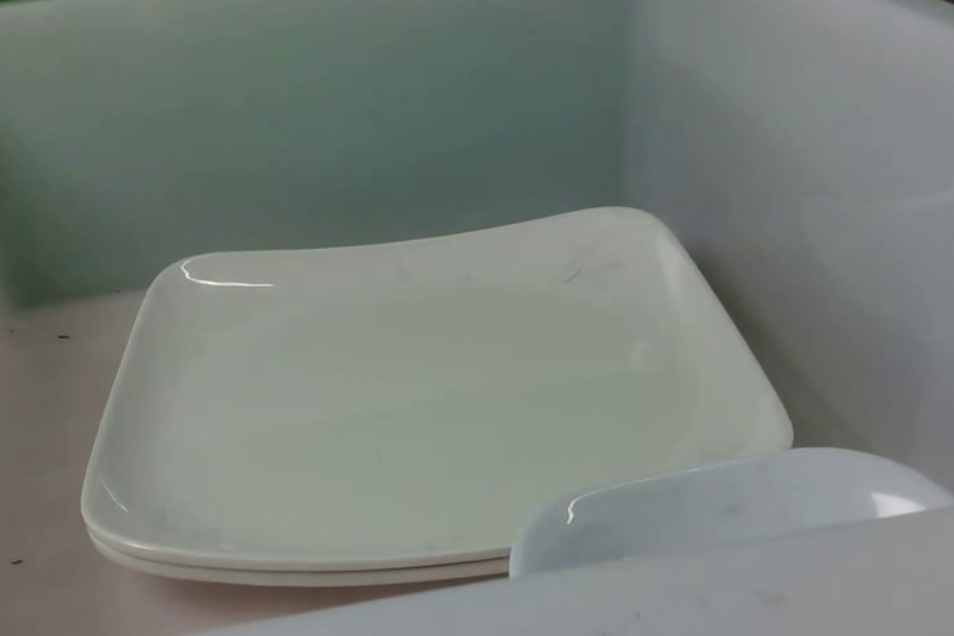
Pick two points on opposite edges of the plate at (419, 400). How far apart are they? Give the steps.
Real size ~ 24.5 cm
Edges: (96, 442), (760, 366)
Size in pixels = sqrt((760 - 96)**2 + (442 - 366)**2) = 668 px
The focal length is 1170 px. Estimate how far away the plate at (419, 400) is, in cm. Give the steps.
Distance from the camera = focal length * real size / size in pixels = 1170 * 24.5 / 668 = 42.9 cm
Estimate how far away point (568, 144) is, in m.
0.585
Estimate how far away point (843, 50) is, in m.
0.392
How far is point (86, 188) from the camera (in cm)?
57.6
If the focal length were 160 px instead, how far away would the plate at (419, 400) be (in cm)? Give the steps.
Distance from the camera = focal length * real size / size in pixels = 160 * 24.5 / 668 = 5.9 cm
